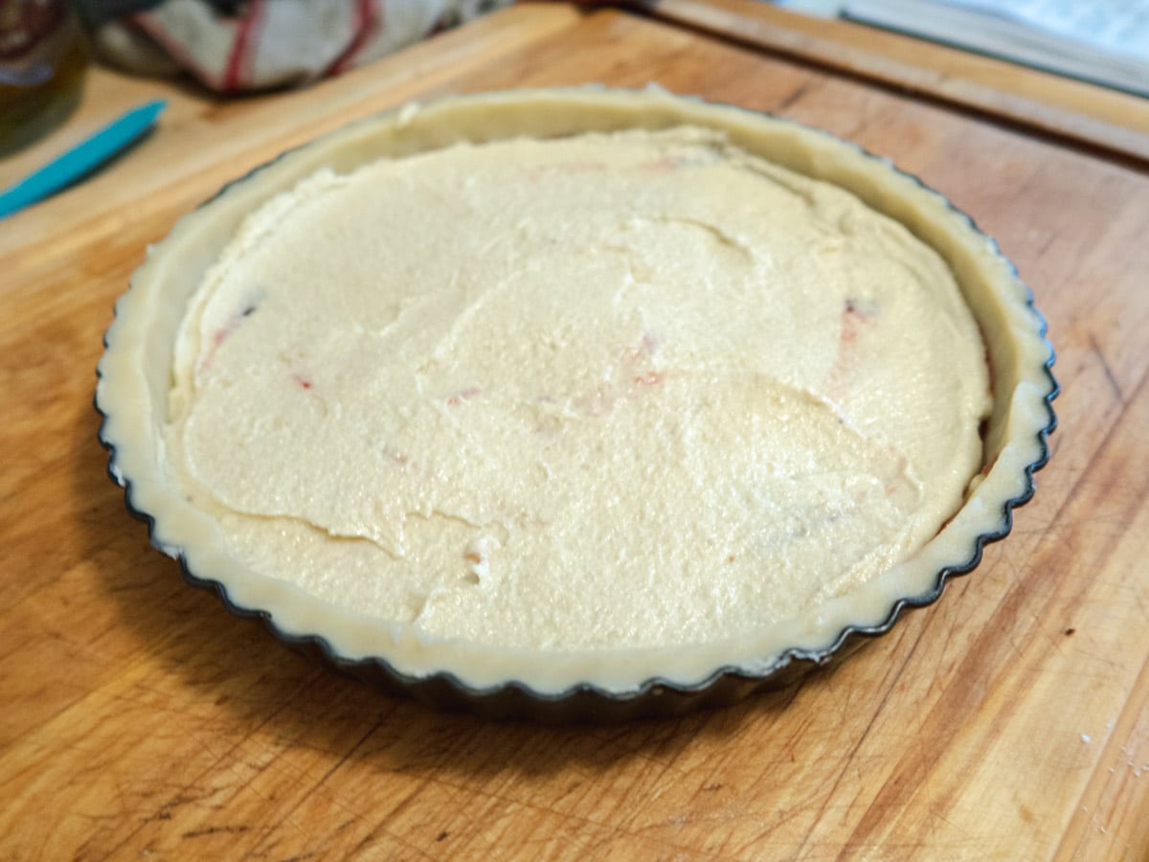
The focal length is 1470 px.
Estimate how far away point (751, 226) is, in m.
0.46
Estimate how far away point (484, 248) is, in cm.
44.4
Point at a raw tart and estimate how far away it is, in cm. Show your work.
Pixel: (573, 400)
Endpoints: (103, 400), (1055, 386)
Apparent size = √((1055 − 103)² + (400 − 386)²) = 952 px
Physical size ≈ 25.9 cm
Depth = focal length × physical size / apparent size = 1470 × 25.9 / 952 = 40.0 cm
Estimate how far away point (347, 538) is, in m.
0.37
